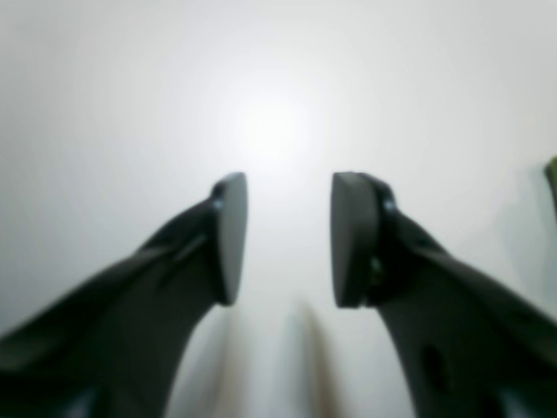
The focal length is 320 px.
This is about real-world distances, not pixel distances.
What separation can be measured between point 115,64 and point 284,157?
131 mm

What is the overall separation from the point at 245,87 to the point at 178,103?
4.5cm

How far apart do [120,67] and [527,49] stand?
286 millimetres

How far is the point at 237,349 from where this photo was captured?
0.548ft

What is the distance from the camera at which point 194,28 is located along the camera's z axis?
0.22 meters

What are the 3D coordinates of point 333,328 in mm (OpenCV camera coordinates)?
(30, 65, 169)

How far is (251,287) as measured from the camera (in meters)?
0.18

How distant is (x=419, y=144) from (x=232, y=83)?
0.422 ft

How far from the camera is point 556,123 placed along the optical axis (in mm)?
204

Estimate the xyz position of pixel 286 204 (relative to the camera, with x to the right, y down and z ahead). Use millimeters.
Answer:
(5, -3, 188)

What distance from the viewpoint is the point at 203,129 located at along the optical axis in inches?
7.95

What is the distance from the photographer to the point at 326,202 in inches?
7.43

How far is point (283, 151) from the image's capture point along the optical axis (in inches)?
7.79

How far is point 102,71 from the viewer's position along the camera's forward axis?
0.703ft

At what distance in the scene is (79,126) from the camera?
8.00 inches

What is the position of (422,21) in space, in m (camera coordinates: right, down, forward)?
(0.106, -0.137, 0.226)

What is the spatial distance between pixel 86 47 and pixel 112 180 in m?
0.10

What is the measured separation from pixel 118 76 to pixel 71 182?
77 millimetres
